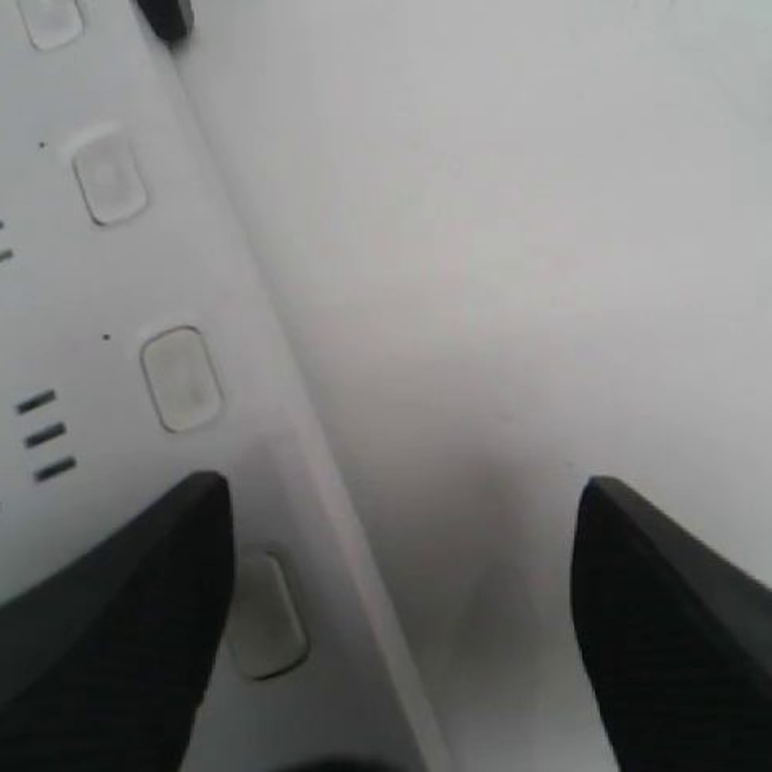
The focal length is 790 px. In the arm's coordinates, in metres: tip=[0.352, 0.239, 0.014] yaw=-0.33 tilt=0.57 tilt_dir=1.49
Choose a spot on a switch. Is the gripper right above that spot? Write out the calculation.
Switch: pixel (267, 613)
Where the gripper would land: (421, 562)
Error right in the image: about -0.021 m
Error up in the image: about -0.006 m
Image right, in the arm's axes = (cos(yaw), sin(yaw)) = (cos(-0.33), sin(-0.33)) = (0.946, -0.324)
Image up, in the arm's axes = (-sin(yaw), cos(yaw)) = (0.324, 0.946)
Move = error right * image right + error up * image up = -0.021 * (0.946, -0.324) + (-0.006) * (0.324, 0.946) = (-0.022, 0.001) m
Goal = tip + move = (0.352, 0.239) + (-0.022, 0.001) = (0.330, 0.240) m
Length of the move = sqrt((-0.022)^2 + 0.001^2) = 0.022 m
Lined up (within 0.02 m)? 0.022 >= 0.02, so no
